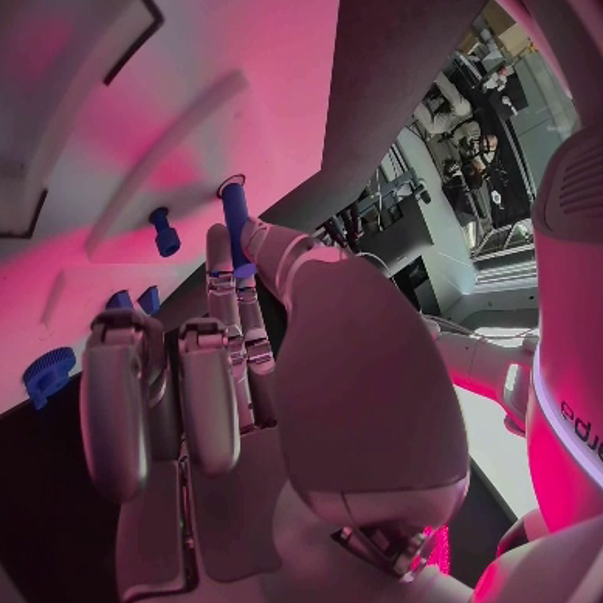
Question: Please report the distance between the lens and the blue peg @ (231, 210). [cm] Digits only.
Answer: 12.4

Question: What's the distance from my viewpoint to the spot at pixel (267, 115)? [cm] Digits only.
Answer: 9.8

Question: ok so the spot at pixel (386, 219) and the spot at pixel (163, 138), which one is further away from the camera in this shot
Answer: spot at pixel (386, 219)

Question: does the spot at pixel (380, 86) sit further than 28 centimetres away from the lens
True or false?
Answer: False

